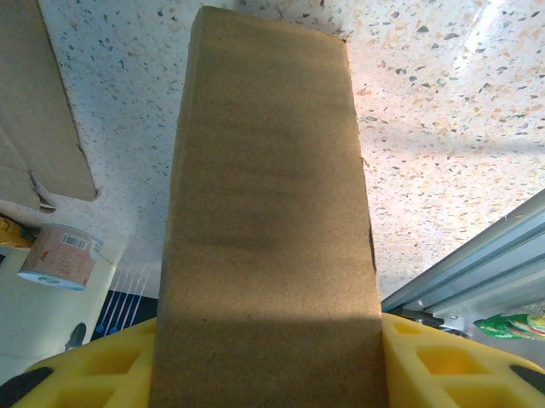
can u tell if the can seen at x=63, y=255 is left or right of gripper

My answer: left.

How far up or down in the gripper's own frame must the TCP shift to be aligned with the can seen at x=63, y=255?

Shift 15.1 cm down.

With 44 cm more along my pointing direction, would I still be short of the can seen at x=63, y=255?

no

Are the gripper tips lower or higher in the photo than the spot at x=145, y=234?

In the photo, the gripper tips appear lower than the spot at x=145, y=234.

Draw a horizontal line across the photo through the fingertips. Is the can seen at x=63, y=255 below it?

No.

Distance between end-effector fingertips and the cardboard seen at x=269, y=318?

approx 2.7 cm

